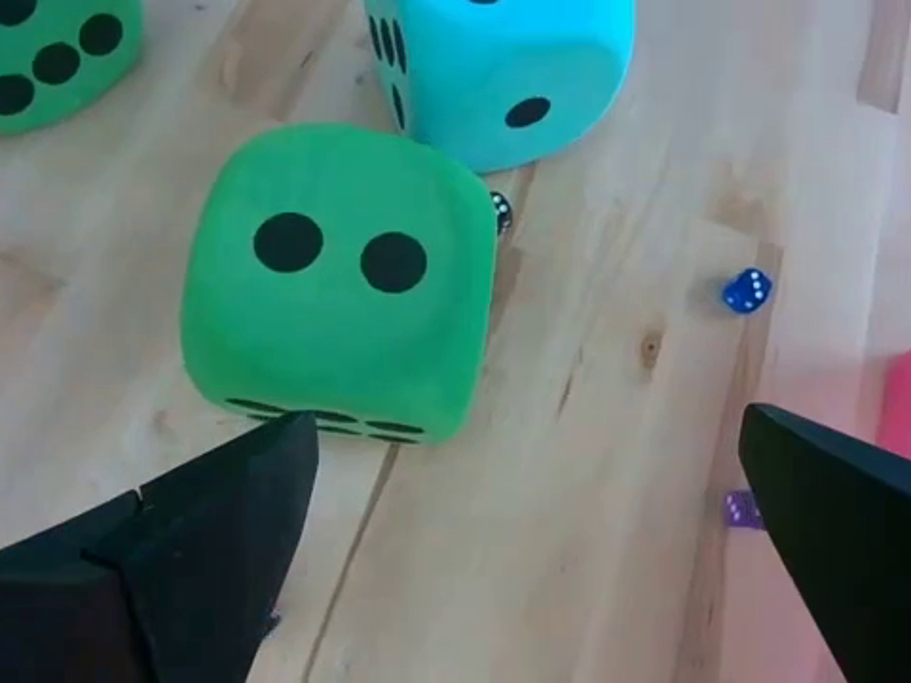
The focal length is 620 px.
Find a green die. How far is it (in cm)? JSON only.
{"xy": [334, 300], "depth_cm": 15.5}
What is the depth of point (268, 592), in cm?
8.8
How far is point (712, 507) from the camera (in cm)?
23.6
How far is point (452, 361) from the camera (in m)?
0.158
